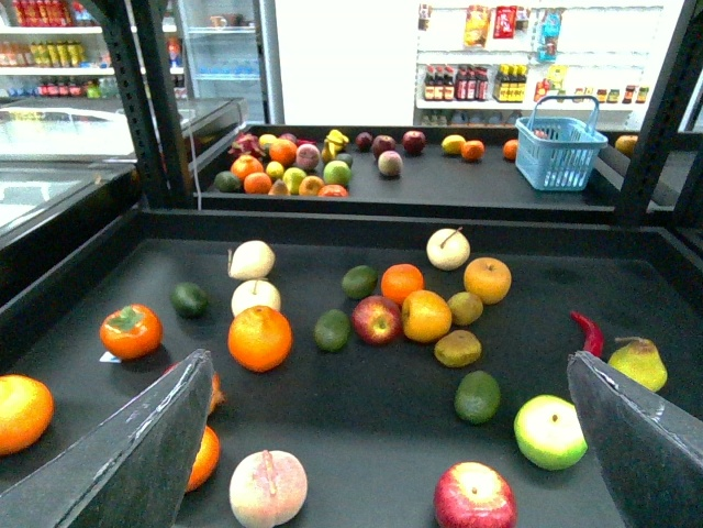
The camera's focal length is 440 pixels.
Q: What depth does the camera see the surface at (153, 219) at? In meters, please.
A: 1.003 m from the camera.
Q: closer one? the surface at (231, 338) / the surface at (213, 330)
A: The surface at (231, 338) is the nearer one.
Q: So which is further, the surface at (160, 459) or the surface at (443, 245)?
A: the surface at (443, 245)
Q: Is the gap between the camera and the surface at (576, 175) smaller than 1.8 m?
A: Yes.
